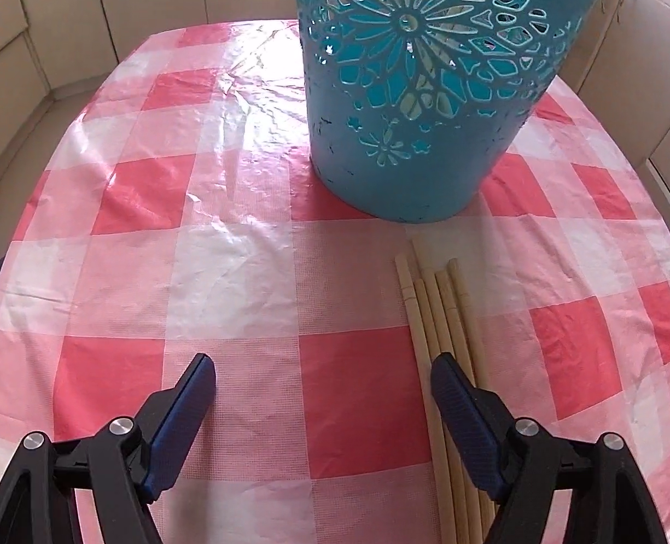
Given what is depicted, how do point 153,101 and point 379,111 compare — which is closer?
point 379,111

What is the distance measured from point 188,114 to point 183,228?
11.3 cm

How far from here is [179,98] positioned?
0.232m

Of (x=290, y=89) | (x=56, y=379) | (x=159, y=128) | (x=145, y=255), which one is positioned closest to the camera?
(x=56, y=379)

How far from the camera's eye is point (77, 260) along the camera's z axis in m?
0.153

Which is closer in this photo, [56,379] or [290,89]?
[56,379]

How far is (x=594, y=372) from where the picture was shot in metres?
0.145

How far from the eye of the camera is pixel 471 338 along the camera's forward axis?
15.1cm

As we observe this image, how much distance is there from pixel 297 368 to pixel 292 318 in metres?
0.024

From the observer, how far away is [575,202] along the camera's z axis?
0.213 metres

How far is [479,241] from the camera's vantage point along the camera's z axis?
184 mm

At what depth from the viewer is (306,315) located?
0.507 ft

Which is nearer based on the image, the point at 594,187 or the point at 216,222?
the point at 216,222

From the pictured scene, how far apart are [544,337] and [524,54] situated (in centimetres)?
14.0

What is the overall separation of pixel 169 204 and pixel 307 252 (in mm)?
89

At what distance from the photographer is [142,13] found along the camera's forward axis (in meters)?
0.790

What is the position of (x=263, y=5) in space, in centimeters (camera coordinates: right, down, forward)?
(-23.4, -91.1, 86.6)

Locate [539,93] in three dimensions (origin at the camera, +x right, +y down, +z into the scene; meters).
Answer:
(0.089, -0.076, 0.110)

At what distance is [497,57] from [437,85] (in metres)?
0.026

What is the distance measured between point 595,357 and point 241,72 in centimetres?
34.5

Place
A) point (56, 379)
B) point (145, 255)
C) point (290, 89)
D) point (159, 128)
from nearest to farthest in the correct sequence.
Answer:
1. point (56, 379)
2. point (145, 255)
3. point (159, 128)
4. point (290, 89)

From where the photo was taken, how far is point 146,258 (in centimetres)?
16.0

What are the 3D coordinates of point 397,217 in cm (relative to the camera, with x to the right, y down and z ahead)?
(3.5, -3.0, 18.2)
